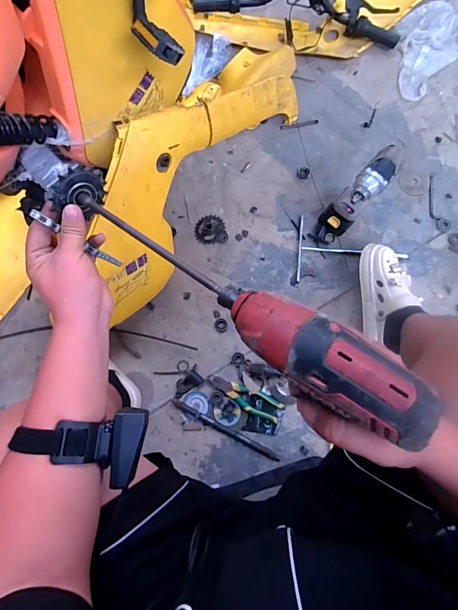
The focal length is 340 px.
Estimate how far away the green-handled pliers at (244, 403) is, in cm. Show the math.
Opposite edges: (207, 378), (284, 409)
Actual span parallel to the image plane ≈ 21.0 cm
Span in the image = √((284 − 207)² + (409 − 378)²) = 83 px
Distance from the camera = focal length × actual span ÷ span in the image = 340 × 21.0 ÷ 83 = 86.0 cm
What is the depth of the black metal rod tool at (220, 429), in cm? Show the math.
Opposite edges: (173, 402), (280, 460)
Actual span parallel to the image plane ≈ 30.8 cm
Span in the image = √((280 − 173)² + (460 − 402)²) = 122 px
Distance from the camera = focal length × actual span ÷ span in the image = 340 × 30.8 ÷ 122 = 85.8 cm
